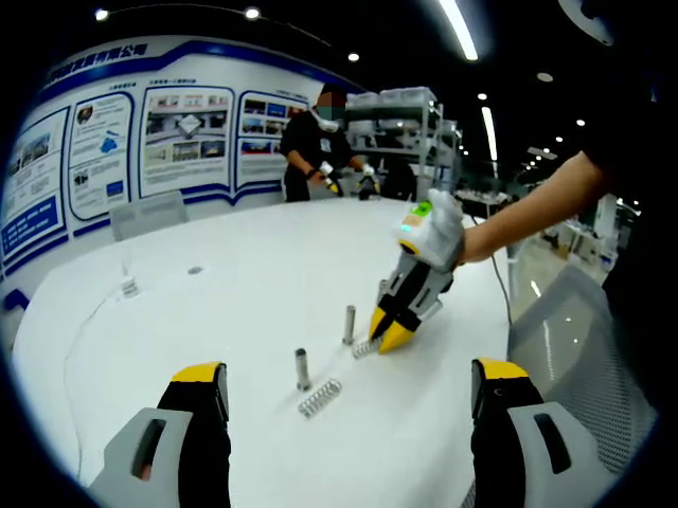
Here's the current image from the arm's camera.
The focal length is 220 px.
The spot at column 219, row 306 sits 0.33 meters from the camera.
The scene depth at the spot at column 411, row 114 is 2.23 meters.
In this photo, of the spot at column 376, row 107 and the spot at column 230, row 130, the one closer to the camera is the spot at column 230, row 130.
The distance from the spot at column 438, row 193 to the spot at column 288, row 76 is 2.83 meters.
Checking the spot at column 438, row 193 against the spot at column 179, row 313, the one with less depth is the spot at column 438, row 193.
The scene depth at the spot at column 288, row 76 is 1.95 meters.
